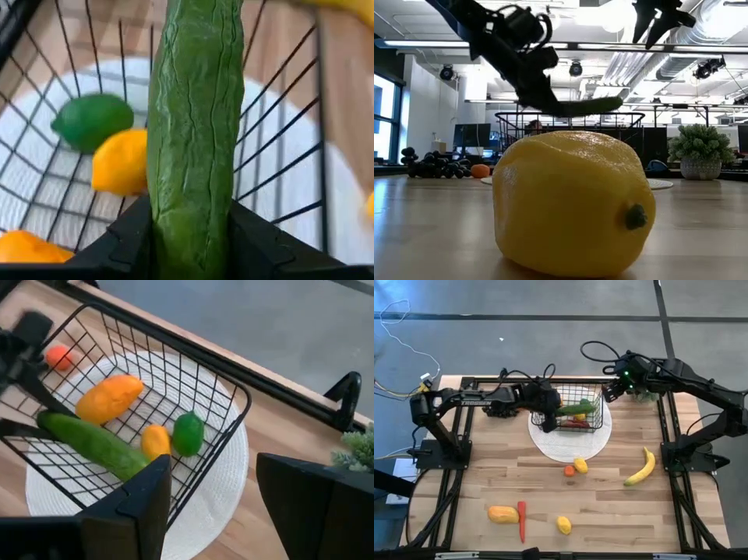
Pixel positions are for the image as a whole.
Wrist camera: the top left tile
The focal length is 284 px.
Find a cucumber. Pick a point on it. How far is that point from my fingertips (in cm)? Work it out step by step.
Where the fingertips would meet: pixel (190, 209), depth ≈ 11.0 cm
Cucumber: pixel (194, 139), depth ≈ 8.4 cm
Ahead = object depth − fingertip depth = 8.4 − 11.0 = -2.6 cm
Right of the fingertips ≈ -0.1 cm
Down from the fingertips ≈ -2.5 cm
Straight-line distance = √(ahead² + right² + down²) = √((-2.6)² + (-0.1)² + (-2.5)²) = 3.6 cm
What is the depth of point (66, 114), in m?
0.242
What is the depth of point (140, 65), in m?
0.319
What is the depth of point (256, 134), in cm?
27.8
